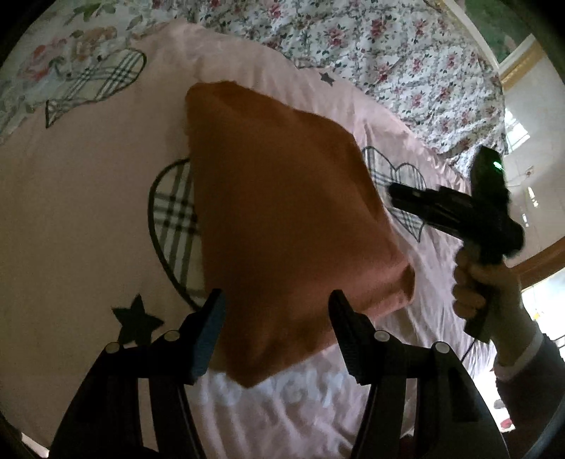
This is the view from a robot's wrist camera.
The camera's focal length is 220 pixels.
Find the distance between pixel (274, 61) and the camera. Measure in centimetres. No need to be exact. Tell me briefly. The distance from the camera to pixel (274, 61) is 31 cm.
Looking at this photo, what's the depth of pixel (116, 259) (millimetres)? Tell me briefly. The camera is separated from pixel (116, 259) by 140 mm.
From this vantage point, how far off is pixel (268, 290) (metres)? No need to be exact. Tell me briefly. In this image, the depth of pixel (268, 290) is roughly 0.15 m.
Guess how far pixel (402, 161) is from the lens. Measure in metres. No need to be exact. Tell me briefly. Pixel (402, 161) is at a depth of 0.40 m.
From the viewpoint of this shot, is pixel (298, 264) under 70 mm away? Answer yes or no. No.
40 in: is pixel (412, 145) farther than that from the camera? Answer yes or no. No.
